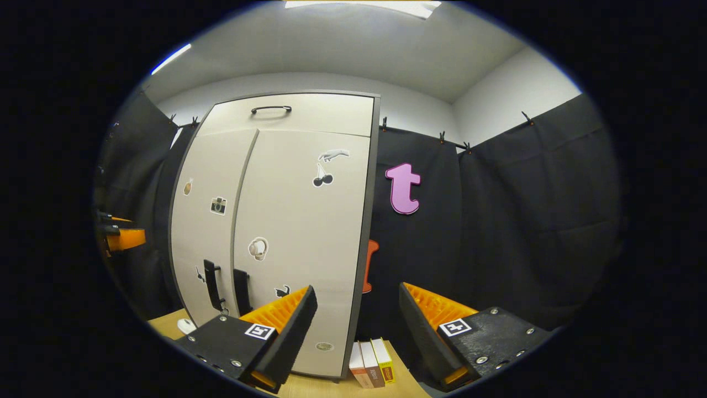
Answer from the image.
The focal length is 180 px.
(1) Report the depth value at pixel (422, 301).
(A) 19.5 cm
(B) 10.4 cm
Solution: B
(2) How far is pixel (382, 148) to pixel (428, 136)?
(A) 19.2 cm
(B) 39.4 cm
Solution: B
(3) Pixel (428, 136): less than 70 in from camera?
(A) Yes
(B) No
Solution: A
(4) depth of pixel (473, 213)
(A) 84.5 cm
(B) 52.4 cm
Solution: A
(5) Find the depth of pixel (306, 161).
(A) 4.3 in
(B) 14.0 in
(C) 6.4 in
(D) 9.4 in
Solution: B
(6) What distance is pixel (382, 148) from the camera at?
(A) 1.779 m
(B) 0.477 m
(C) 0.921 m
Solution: C
